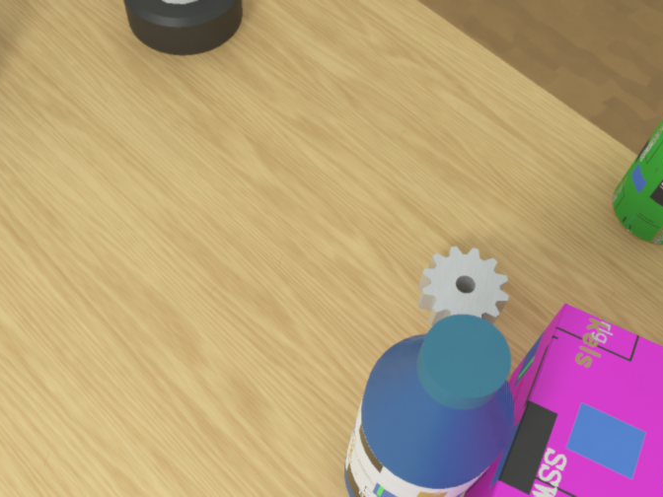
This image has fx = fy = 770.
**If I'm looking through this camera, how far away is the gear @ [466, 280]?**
The range from the camera to the gear @ [466, 280] is 45.1 cm.

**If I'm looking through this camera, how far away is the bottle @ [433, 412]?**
The range from the camera to the bottle @ [433, 412] is 27.4 cm.

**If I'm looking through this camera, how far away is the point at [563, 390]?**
The range from the camera to the point at [563, 390] is 33.5 cm.

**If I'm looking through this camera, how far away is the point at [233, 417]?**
The range from the camera to the point at [233, 417] is 41.8 cm.

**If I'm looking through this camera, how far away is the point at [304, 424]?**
The range from the camera to the point at [304, 424] is 41.9 cm.

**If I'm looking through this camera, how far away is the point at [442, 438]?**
The range from the camera to the point at [442, 438] is 27.9 cm.

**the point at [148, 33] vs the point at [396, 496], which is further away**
Of the pair the point at [148, 33] and the point at [396, 496], the one farther out is the point at [148, 33].

